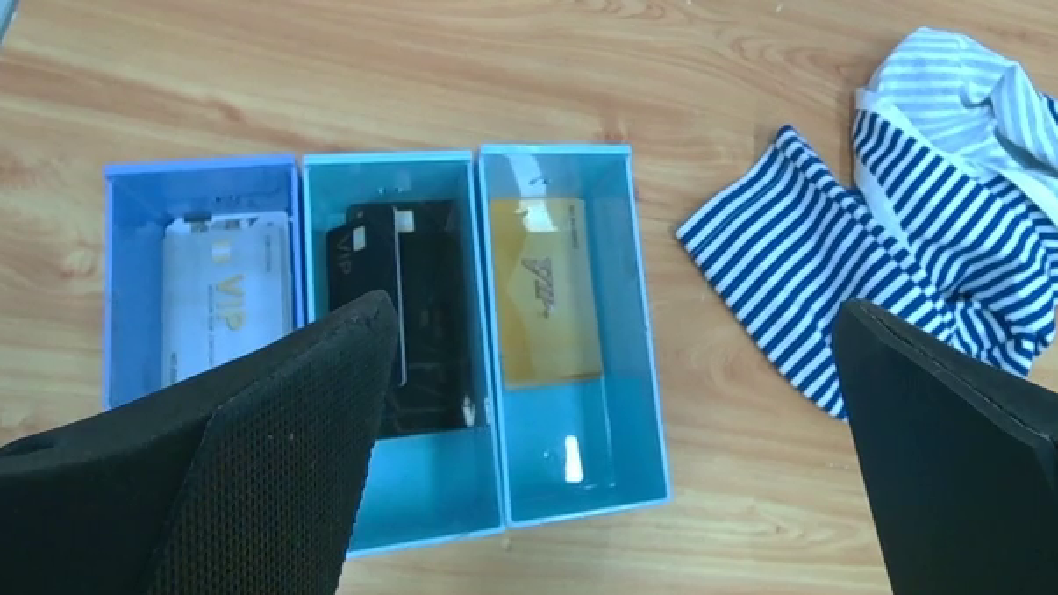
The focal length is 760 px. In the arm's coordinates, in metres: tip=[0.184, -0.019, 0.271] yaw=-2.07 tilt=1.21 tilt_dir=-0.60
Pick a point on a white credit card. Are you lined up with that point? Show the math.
White credit card: pixel (228, 267)
Spot straight below the gripper: (504, 397)
Gap right in the picture ≈ -0.132 m
Gap up in the picture ≈ 0.061 m
Picture right, in the arm's axes = (cos(yaw), sin(yaw)) = (cos(-2.07), sin(-2.07)) = (-0.479, -0.878)
Picture up, in the arm's axes = (-sin(yaw), cos(yaw)) = (0.878, -0.479)
Move = gap right * picture right + gap up * picture up = -0.132 * (-0.479, -0.878) + 0.061 * (0.878, -0.479) = (0.117, 0.087) m
Goal = tip + move = (0.184, -0.019) + (0.117, 0.087) = (0.301, 0.068) m
Distance to move = sqrt(0.117^2 + 0.087^2) = 0.146 m
Lined up (within 0.02 m)? 0.146 >= 0.02, so no
